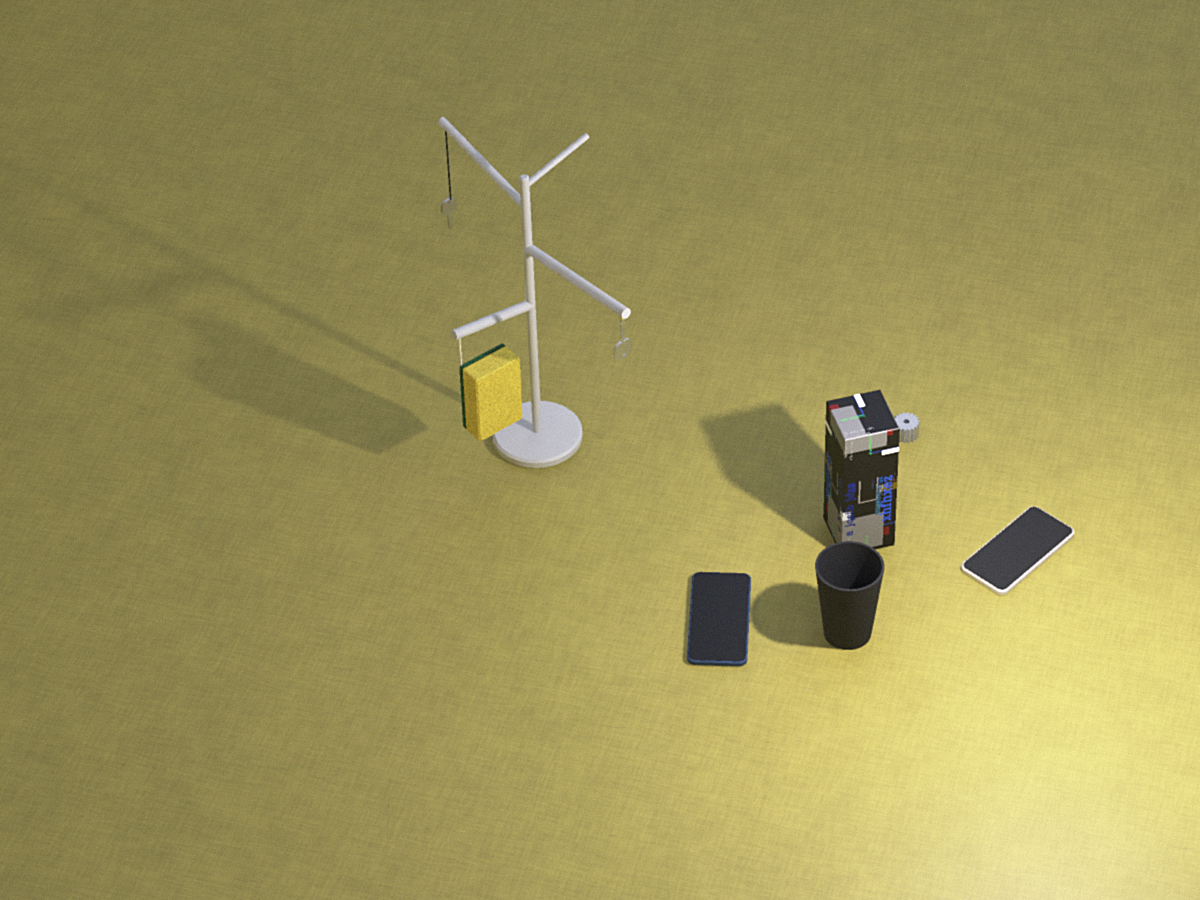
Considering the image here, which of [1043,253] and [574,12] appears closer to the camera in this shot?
[1043,253]

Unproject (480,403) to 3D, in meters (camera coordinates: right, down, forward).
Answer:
(-0.143, -0.056, 4.327)

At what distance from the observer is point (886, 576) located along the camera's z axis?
4314mm

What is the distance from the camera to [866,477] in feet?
13.960

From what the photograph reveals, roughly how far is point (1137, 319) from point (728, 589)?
711mm

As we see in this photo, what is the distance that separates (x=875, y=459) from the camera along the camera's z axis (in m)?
4.238

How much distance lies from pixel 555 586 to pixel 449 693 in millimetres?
207

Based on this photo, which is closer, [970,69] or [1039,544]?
[1039,544]

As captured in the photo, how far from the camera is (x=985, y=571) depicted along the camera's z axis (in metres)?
4.305

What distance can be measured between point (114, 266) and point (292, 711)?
2.735ft

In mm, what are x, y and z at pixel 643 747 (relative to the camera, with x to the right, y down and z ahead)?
(50, 339, 4131)

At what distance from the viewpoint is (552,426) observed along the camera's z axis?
4.493 metres

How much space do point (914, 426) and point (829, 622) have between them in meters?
0.366

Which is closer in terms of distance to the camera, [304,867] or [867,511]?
[304,867]

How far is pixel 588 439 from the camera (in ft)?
14.747

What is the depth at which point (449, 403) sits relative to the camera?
4548 mm

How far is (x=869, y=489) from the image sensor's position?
4.270 metres
